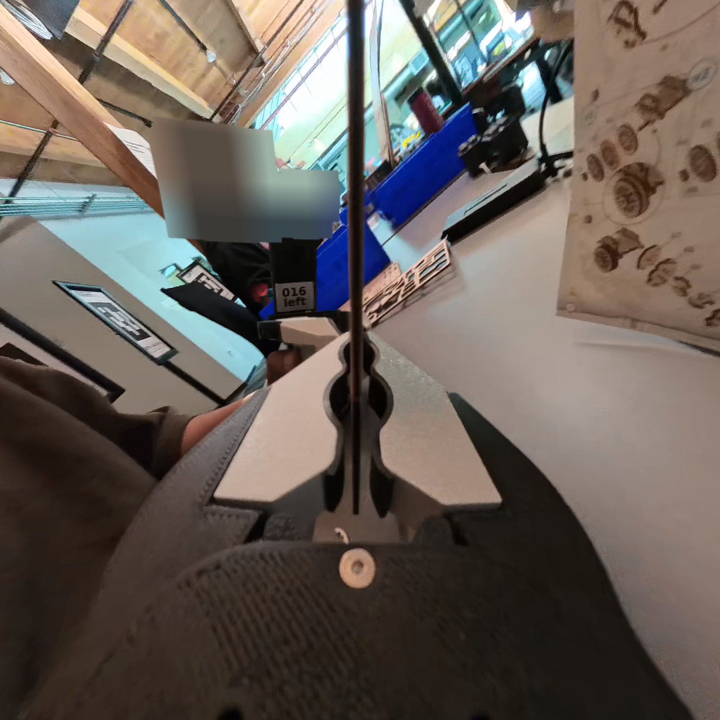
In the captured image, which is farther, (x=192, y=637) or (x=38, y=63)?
(x=38, y=63)

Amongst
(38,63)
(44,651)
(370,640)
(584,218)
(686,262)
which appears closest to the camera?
(370,640)

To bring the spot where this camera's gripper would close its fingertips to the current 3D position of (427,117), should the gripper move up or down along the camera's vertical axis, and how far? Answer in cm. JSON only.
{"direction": "up", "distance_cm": 71.0}

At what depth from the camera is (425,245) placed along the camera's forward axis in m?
0.523

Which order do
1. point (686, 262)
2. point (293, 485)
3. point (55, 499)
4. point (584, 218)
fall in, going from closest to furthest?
point (293, 485), point (686, 262), point (584, 218), point (55, 499)

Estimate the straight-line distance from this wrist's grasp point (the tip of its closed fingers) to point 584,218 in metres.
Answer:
0.128

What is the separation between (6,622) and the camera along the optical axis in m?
0.204

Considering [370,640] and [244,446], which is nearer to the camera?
[370,640]

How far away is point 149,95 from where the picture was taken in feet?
13.042

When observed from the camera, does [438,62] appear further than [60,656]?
Yes

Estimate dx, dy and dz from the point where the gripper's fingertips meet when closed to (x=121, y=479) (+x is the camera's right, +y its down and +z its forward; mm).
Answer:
(-260, 145, 177)

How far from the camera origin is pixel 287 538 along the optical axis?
0.057 metres

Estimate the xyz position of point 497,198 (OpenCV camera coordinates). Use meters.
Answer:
(0.172, -0.202, 0.377)

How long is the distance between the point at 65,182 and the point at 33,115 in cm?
110.0

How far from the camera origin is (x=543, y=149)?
1.088 ft

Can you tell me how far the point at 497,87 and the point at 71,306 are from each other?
16.101 ft

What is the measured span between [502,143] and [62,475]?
73.4cm

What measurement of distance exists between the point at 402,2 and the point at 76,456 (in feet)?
5.848

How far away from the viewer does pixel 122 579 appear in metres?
0.052

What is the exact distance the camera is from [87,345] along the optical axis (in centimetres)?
359.5

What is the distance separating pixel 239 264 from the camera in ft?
3.740

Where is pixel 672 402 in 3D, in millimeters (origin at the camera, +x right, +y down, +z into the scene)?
(129, 17, 125)

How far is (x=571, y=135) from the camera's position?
407 mm

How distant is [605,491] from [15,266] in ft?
17.284

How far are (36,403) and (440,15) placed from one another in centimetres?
607.5

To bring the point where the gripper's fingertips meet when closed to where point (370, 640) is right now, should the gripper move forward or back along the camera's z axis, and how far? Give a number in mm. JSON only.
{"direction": "back", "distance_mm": 110}

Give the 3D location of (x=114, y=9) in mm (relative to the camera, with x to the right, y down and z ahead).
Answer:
(-2314, -3301, 2848)
